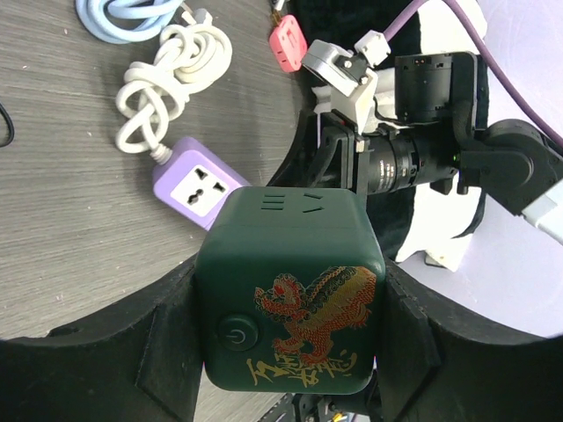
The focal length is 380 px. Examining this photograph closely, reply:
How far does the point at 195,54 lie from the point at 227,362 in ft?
0.917

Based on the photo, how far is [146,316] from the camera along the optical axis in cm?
8.4

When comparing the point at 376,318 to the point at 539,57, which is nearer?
the point at 376,318

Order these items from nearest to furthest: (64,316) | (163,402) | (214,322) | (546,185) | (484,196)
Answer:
(163,402) → (214,322) → (64,316) → (546,185) → (484,196)

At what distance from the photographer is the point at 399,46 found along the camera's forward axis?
1.576 ft

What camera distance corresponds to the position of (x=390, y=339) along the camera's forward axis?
109 millimetres

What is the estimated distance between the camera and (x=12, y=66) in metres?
0.238

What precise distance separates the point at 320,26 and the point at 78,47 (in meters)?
0.336

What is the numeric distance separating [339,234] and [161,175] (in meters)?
0.212

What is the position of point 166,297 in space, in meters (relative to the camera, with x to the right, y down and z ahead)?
(-0.029, 0.022, 0.097)

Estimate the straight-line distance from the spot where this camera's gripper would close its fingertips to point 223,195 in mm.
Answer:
173

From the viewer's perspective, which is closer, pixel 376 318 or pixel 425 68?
pixel 376 318

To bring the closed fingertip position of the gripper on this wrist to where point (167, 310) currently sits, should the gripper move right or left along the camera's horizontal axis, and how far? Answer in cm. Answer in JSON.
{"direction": "left", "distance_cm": 3.1}

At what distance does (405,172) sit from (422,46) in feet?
0.795

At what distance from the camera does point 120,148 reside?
292 mm

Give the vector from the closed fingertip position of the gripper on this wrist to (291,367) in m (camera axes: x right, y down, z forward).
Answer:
(0.000, 0.030, -0.033)

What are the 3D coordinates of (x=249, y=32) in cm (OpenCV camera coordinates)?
(-3.7, -21.0, 44.8)

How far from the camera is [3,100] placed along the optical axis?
0.232 m

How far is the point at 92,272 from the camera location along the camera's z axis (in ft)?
0.892

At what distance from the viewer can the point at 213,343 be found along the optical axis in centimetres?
11.5

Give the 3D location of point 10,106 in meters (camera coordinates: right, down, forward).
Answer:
(-0.164, -0.063, 0.235)

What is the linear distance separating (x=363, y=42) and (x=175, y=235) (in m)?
0.219

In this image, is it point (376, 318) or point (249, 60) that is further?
point (249, 60)

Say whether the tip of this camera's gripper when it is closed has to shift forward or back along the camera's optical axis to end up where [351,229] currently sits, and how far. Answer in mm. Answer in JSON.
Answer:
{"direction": "back", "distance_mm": 31}

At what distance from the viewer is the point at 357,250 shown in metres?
0.107

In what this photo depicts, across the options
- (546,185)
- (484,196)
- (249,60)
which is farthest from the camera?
(484,196)

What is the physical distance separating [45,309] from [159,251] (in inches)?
3.74
